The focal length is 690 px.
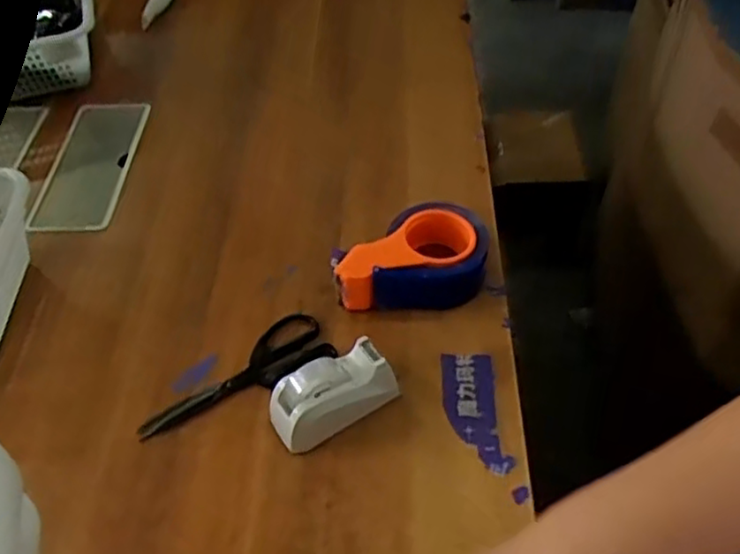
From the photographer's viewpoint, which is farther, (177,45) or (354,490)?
(177,45)

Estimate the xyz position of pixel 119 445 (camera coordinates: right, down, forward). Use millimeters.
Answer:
(-238, 161, 652)

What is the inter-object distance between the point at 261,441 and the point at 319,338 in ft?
0.396

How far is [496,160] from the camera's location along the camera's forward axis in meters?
1.867

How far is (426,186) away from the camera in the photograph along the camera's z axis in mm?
871

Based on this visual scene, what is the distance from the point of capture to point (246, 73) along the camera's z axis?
1.048 metres

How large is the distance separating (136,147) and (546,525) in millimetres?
786

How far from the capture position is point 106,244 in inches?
31.97

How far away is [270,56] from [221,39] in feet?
0.386

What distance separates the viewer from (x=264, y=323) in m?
0.724

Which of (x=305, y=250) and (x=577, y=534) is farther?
(x=305, y=250)

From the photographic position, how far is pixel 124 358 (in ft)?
2.361

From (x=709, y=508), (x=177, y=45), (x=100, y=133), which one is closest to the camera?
(x=709, y=508)

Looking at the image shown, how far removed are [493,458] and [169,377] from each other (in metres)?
0.329

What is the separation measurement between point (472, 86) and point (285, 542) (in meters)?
0.634

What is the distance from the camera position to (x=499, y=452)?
2.043 feet

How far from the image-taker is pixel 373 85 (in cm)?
95.1

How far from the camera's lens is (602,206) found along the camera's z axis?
1609 mm

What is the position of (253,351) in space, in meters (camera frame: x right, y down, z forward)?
(-0.119, 0.076, 0.701)

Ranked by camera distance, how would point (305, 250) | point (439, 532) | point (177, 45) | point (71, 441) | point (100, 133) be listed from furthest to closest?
point (177, 45), point (100, 133), point (305, 250), point (71, 441), point (439, 532)

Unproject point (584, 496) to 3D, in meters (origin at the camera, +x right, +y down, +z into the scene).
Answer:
(0.107, 0.109, 0.342)

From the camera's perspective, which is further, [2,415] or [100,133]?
[100,133]

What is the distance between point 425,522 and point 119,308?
40.8 cm
